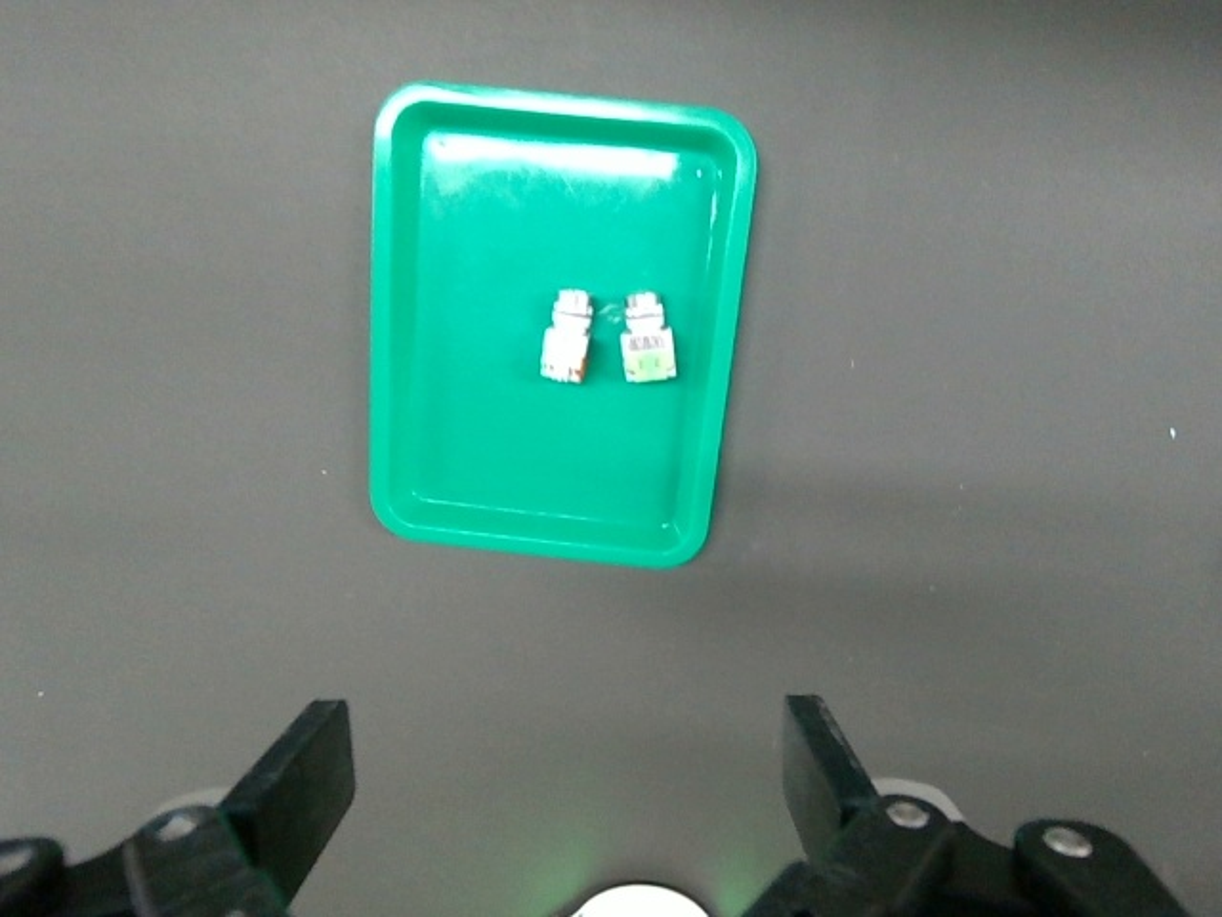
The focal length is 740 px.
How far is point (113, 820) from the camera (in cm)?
71.4
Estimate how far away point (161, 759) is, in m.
0.693
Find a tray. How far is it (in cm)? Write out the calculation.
Position in the image: (440, 459)
Endpoints: (526, 552), (571, 96)
Span in the image = sqrt((571 - 526)**2 + (552 - 96)**2) = 458 px
True span ~ 33.3 cm
Distance from the camera = focal length * true span / span in the image = 740 * 33.3 / 458 = 53.8 cm
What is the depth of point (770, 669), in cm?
62.8
